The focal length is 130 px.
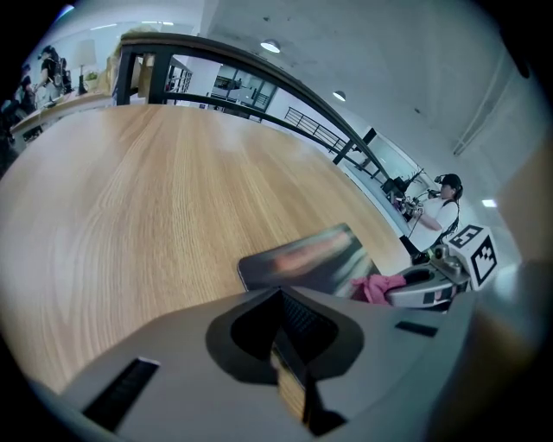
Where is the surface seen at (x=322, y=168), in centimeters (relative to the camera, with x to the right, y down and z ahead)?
(16.8, -19.5, 44.5)

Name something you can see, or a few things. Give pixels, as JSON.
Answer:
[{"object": "person", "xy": [445, 203]}]

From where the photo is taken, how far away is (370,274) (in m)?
0.189

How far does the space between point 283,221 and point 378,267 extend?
0.223 meters

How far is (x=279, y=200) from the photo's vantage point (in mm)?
194

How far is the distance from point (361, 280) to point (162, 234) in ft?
0.819

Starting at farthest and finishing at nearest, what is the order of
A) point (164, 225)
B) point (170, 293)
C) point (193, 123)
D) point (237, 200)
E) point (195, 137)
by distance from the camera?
point (193, 123)
point (195, 137)
point (237, 200)
point (164, 225)
point (170, 293)

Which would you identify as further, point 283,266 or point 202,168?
point 202,168

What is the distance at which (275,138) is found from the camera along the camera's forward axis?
418 mm

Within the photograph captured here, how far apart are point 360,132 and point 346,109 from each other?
117.6 centimetres

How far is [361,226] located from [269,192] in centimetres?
25.2

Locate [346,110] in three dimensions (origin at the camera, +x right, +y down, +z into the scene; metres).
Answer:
(2.861, -4.605, 4.044)

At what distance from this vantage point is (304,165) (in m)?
0.366

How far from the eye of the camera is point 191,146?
0.179m

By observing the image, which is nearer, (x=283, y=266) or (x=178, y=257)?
(x=178, y=257)

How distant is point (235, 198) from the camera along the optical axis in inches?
6.09

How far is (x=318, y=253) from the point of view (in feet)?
0.534

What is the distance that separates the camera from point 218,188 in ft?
0.496
